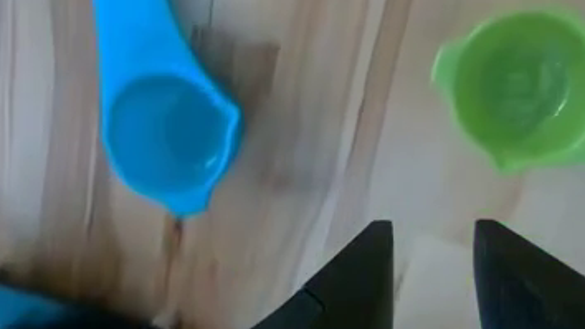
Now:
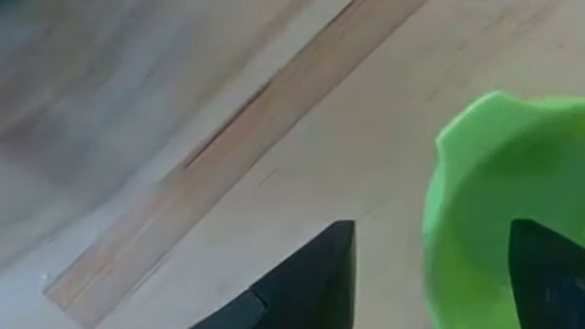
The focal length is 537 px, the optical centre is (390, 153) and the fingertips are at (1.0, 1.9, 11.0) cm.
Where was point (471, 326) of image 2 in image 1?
[512, 148]
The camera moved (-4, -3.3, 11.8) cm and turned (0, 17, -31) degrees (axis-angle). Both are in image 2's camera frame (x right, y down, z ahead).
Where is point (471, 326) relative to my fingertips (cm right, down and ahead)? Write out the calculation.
Match in image 1: (512, 148)
Lens distortion: small
With the camera's turn undone = (512, 148) rotated by (0, -17, 31) degrees = (344, 169)
Disparity in y = 169 - 326 = -157 px
Pixels from centre = 169 - 153 = 16 px
Depth = (focal length * move down - pixels from centre * move ahead) / disparity = (537 * (-3.3) - 16 * 11.8) / (-157) = (-1772.1 - 188.8) / (-157) = -1960.9 / (-157) = 12.5 cm
Right of the camera = (x - centre x) * depth / focal length = (471 - 390) * 12.5 / 537 = 1.9 cm
Down from the camera = (y - centre y) * depth / focal length = (326 - 153) * 12.5 / 537 = 4.0 cm
From the fingertips = (right, down, depth) - fingertips = (1.9, 4.0, 12.5) - (1.0, 1.9, 11.0) = (0.9, 2.1, 1.5) cm
Between the fingers? no
